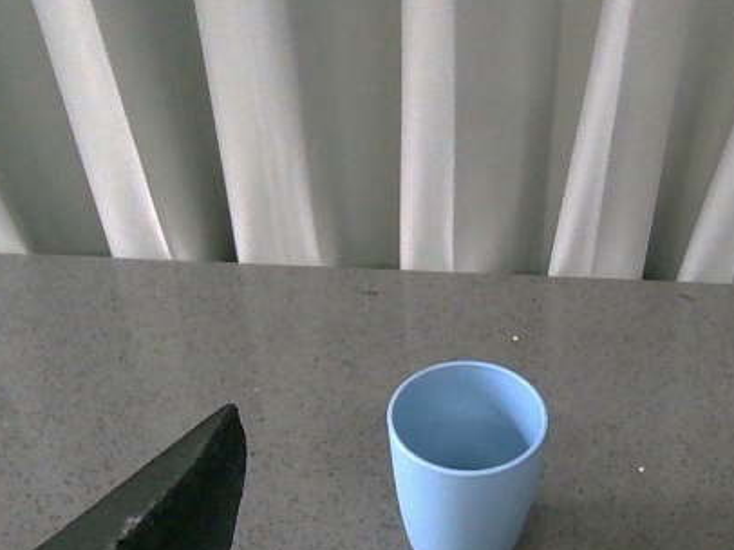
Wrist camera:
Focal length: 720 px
hmm, the blue cup... left of my hand or right? Tell me briefly.
Easy: left.
how far ahead of the gripper tips is the blue cup along its axis
(Unit: cm) Tell me briefly.
Still 23.0 cm.
